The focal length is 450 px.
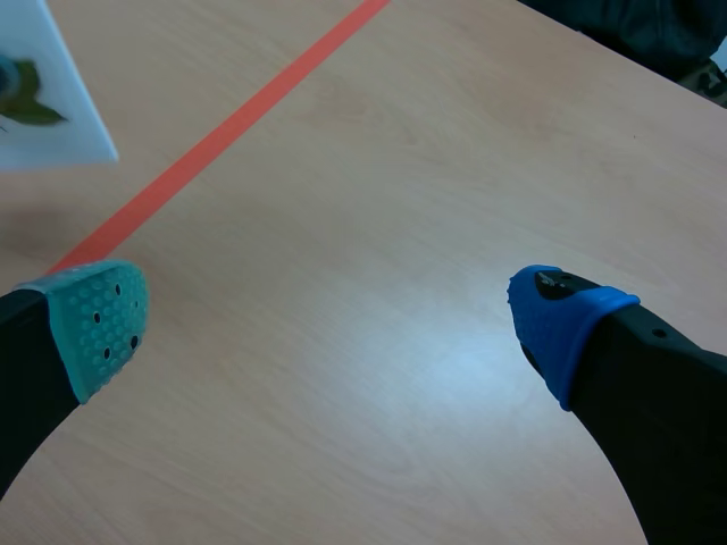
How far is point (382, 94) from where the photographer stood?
42.3 cm

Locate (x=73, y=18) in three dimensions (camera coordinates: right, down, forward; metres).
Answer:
(-0.270, -0.229, 0.398)

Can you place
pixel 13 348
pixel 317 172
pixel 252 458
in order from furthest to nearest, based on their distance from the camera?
pixel 317 172
pixel 252 458
pixel 13 348

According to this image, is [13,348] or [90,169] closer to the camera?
[13,348]

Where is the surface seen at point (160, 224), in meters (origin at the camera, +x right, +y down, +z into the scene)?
(-0.152, -0.033, 0.321)

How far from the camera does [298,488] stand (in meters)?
0.26

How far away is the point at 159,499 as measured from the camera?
0.24m

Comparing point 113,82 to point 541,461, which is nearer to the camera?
point 541,461

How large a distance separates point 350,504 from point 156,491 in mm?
110

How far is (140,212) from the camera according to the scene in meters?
0.32

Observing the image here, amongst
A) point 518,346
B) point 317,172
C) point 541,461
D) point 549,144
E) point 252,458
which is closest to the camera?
point 252,458

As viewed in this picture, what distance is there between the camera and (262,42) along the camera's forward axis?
42.9 centimetres

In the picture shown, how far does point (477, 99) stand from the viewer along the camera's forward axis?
0.44 metres

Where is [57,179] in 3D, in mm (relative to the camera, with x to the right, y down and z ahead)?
(-230, -66, 322)

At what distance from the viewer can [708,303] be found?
374mm

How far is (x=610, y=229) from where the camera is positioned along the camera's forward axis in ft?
1.29

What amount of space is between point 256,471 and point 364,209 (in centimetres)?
20.4

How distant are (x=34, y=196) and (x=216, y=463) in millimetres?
230

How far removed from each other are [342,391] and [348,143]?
8.40 inches

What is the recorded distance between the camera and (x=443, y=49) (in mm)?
472

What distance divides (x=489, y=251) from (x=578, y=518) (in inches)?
7.67

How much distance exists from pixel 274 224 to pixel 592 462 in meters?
0.28

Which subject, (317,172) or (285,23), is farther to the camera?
(285,23)
